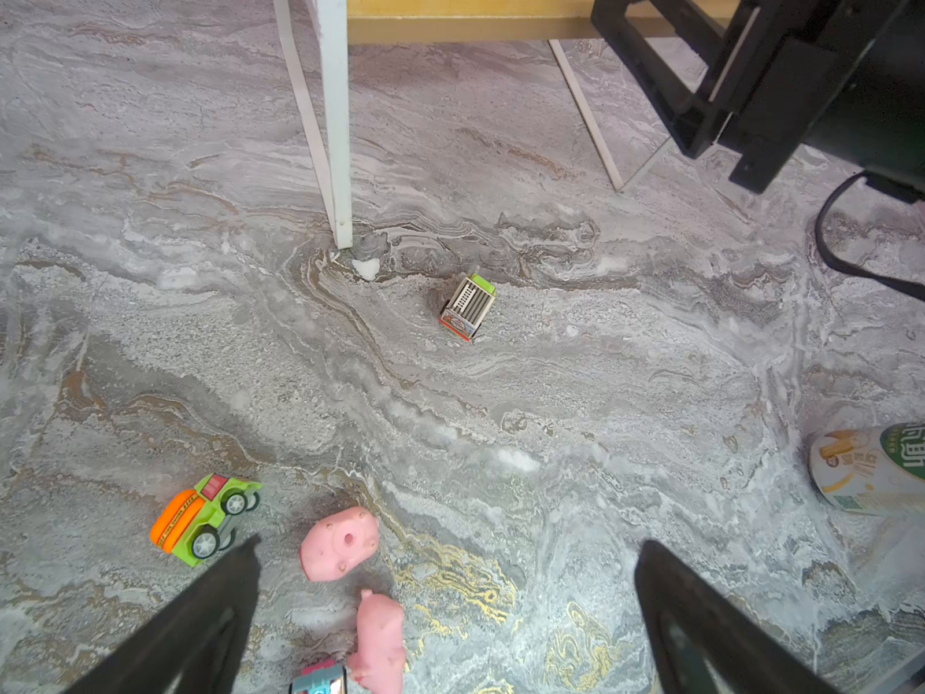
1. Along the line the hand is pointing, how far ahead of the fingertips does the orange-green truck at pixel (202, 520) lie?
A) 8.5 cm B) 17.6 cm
A
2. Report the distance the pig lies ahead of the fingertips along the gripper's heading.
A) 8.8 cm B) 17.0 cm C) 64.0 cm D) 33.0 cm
A
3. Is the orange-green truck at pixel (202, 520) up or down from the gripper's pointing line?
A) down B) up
A
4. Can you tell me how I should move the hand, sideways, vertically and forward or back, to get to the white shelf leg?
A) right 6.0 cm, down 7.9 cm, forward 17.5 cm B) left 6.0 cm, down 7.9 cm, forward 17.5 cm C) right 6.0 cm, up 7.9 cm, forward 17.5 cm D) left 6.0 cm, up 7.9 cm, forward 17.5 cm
D
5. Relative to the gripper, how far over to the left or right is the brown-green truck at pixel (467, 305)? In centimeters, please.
Right 1.4 cm
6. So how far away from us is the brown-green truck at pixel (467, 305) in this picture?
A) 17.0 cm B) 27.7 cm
B
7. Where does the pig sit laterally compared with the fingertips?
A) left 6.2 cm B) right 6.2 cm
A
